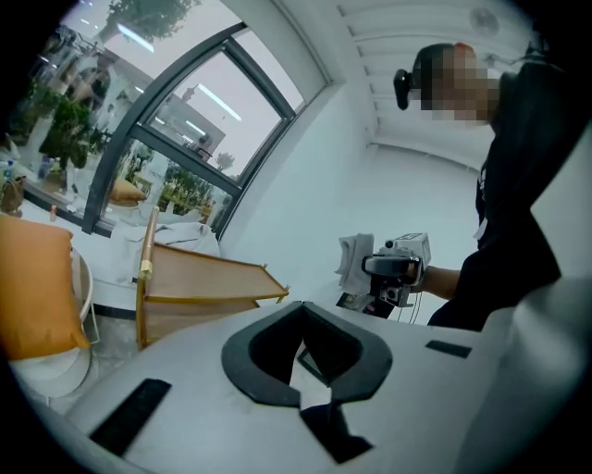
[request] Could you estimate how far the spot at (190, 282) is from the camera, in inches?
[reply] Depth: 15.5 in.
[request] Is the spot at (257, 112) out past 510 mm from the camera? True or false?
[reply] true
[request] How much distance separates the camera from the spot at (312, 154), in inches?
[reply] About 41.5 in.
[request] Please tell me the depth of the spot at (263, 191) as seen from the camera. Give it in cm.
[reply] That's 91.9 cm.
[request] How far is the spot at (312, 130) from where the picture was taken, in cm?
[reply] About 95.1 cm.
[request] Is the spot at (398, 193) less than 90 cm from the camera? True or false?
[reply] false
